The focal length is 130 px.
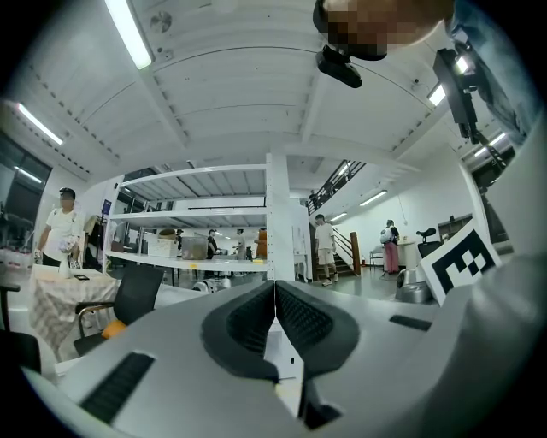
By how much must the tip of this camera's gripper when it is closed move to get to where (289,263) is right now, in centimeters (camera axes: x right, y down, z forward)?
(15.0, 40.4, 118.6)

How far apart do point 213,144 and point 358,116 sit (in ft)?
7.389

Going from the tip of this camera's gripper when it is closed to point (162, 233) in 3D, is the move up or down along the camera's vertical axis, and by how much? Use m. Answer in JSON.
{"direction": "down", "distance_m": 0.105}

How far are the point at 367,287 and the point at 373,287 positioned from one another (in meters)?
0.149

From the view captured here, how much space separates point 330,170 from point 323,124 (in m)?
3.521

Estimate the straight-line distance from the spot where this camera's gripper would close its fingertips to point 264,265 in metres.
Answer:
0.811

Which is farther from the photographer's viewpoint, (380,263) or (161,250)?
(380,263)

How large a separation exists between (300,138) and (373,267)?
4435 millimetres

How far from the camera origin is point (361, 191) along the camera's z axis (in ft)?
12.059

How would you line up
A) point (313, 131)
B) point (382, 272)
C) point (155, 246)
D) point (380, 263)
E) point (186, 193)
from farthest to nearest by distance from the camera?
1. point (380, 263)
2. point (382, 272)
3. point (313, 131)
4. point (186, 193)
5. point (155, 246)

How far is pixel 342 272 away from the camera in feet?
10.814

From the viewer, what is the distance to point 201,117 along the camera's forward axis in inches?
55.27

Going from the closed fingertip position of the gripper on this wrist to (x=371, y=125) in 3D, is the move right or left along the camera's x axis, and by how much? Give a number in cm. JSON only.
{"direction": "right", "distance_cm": 154.7}

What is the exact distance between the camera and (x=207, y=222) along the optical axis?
4.394 feet

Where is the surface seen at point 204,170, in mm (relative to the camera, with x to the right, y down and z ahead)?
(-632, -449, 1057)

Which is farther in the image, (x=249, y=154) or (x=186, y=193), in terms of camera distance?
(x=249, y=154)

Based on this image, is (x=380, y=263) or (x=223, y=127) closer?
(x=223, y=127)

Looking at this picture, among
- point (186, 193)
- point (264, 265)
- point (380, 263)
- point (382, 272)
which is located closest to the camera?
point (264, 265)

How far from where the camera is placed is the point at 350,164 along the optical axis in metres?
3.583

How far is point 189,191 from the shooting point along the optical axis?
1.439m

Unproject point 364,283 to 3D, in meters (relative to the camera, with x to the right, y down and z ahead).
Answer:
(1.976, 1.396, 2.327)

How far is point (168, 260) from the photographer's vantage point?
2.805 feet

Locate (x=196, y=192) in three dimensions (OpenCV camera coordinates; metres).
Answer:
(-0.983, -0.351, 1.474)

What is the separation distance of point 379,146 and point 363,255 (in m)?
3.662

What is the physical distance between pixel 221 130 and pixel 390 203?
4598mm

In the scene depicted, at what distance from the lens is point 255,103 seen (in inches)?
52.39

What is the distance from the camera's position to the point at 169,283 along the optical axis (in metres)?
2.339
